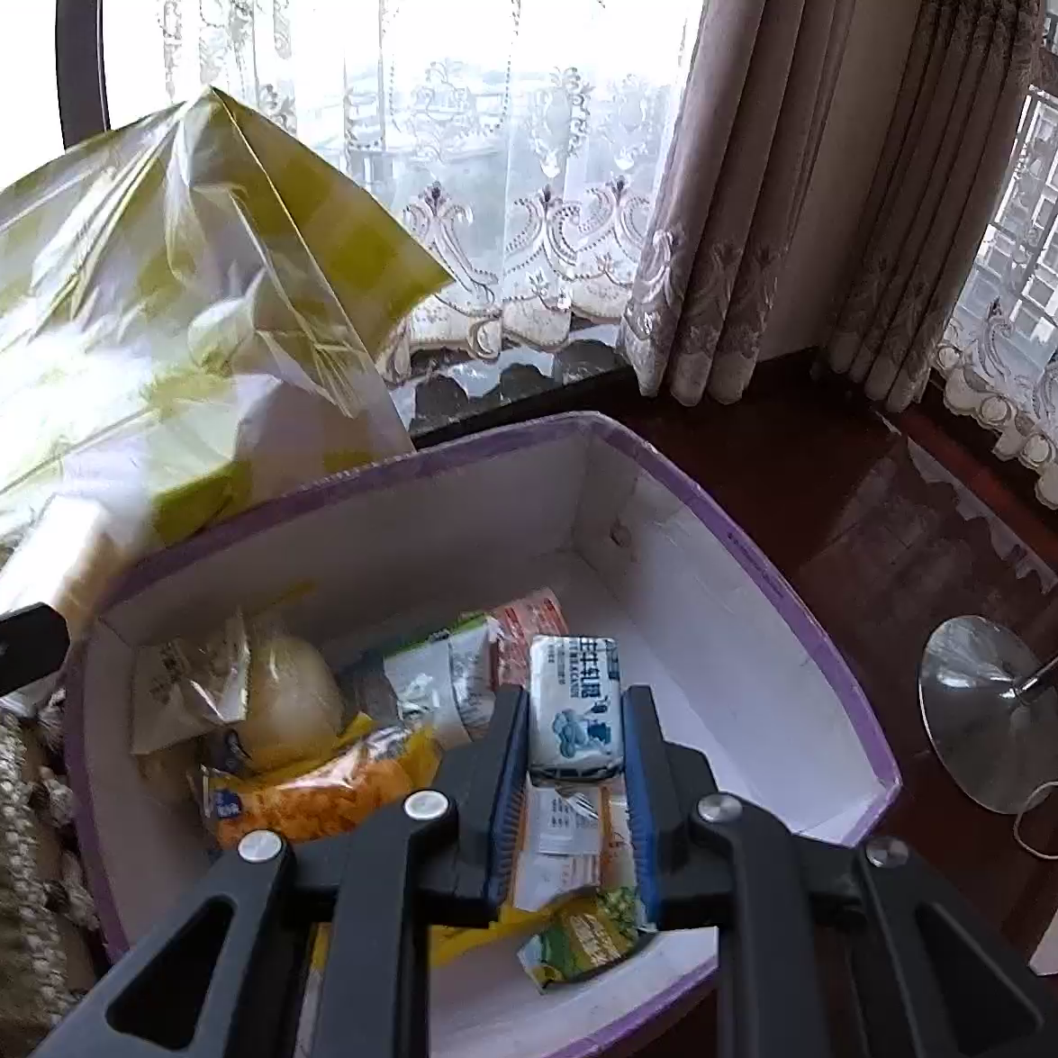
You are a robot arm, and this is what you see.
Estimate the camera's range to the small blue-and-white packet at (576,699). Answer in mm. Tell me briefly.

From the lens, the small blue-and-white packet at (576,699) is about 115 millimetres away.

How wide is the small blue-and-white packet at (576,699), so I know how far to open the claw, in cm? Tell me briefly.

The small blue-and-white packet at (576,699) measures 1.9 centimetres across.

